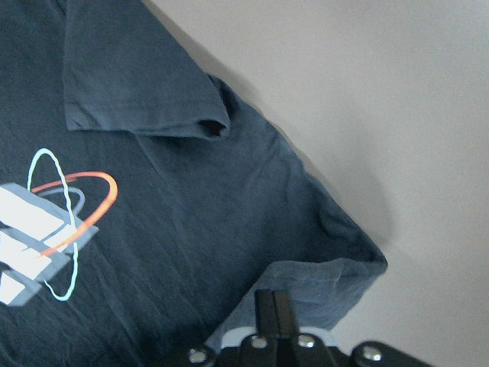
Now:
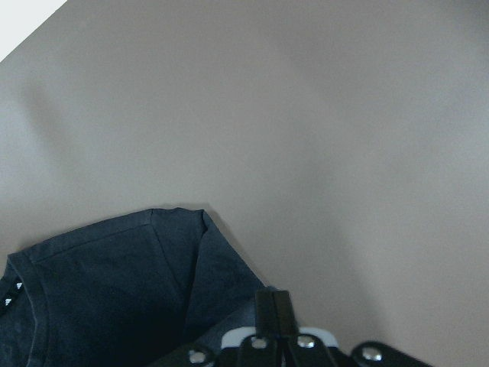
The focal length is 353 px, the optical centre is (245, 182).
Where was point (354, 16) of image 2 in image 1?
out of view
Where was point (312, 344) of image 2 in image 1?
on the gripper
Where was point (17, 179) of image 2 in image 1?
out of view
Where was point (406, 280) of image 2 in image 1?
[293, 66]
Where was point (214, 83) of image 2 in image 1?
out of view
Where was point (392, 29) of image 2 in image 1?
out of view
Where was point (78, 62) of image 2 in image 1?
out of view
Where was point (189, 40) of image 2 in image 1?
out of view
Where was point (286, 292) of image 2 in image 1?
on the gripper
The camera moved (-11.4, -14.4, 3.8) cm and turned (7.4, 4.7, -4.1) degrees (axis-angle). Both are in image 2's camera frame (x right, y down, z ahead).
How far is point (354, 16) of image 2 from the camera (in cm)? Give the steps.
Same point in image 1: out of view, so can't triangulate
Depth ≈ 35.4 cm
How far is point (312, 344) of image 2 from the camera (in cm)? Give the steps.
Same point in image 1: it moves with the camera, so can't triangulate
Depth ≈ 10.3 cm
